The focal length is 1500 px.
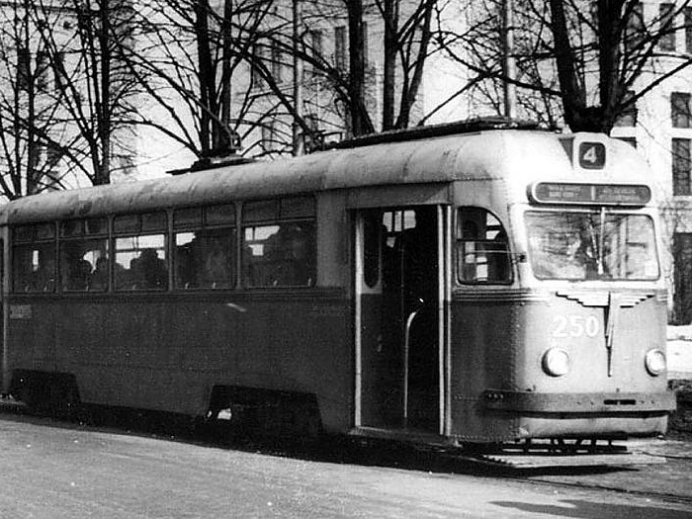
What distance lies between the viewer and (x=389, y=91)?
67.6ft

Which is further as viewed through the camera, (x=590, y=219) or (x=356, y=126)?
(x=356, y=126)

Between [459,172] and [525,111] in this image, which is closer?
[459,172]

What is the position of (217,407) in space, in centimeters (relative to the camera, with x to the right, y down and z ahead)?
(-145, 168, 1701)

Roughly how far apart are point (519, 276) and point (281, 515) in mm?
3949

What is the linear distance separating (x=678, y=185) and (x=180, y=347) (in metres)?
38.7

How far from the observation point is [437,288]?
554 inches

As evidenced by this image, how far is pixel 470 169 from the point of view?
1384cm

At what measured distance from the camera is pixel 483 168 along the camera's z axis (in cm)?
1375

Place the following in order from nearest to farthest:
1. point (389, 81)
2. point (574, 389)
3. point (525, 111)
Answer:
point (574, 389), point (389, 81), point (525, 111)

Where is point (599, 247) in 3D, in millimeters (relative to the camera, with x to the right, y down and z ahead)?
(2361, -110, 13896)

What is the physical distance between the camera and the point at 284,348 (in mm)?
15757

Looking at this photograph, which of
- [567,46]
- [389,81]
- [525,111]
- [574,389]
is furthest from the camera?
[525,111]

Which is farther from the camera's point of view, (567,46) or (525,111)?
(525,111)

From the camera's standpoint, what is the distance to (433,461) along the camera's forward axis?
1506cm

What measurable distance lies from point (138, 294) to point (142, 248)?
0.56 meters

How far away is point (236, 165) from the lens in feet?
56.9

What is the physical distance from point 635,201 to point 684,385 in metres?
5.74

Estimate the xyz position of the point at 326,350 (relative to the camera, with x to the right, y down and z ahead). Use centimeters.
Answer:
(-19, 92, 1510)

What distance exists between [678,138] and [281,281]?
40.1 m

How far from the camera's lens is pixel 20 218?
21487mm

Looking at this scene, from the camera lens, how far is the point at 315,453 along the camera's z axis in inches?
622

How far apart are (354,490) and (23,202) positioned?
11.0m
